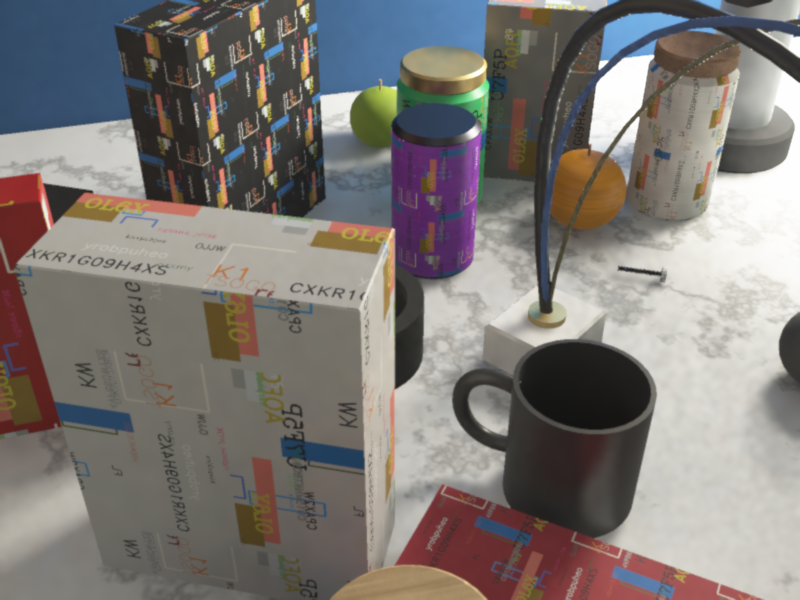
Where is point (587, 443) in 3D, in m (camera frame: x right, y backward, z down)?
(0.096, -0.475, 0.074)

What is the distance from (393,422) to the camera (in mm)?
478

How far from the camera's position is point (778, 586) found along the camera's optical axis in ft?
1.629

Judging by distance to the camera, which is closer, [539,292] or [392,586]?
[392,586]

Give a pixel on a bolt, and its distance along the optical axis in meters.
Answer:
(646, 271), 0.721 meters

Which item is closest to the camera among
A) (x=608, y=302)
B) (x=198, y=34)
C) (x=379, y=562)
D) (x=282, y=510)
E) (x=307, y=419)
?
(x=307, y=419)

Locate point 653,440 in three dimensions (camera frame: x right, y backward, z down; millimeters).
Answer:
(160, -584, 89)

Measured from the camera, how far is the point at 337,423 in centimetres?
40.1

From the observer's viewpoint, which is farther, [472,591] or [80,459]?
[80,459]

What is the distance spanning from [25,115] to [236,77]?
1.212 ft

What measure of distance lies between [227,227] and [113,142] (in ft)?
1.817

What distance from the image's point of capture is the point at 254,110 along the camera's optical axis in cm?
68.7

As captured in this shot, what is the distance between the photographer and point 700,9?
1.442ft

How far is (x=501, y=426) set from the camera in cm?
59.4

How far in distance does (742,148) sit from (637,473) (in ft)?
1.453

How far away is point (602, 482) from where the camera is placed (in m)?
0.494

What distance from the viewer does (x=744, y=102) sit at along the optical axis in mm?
841

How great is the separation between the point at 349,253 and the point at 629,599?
0.226 metres
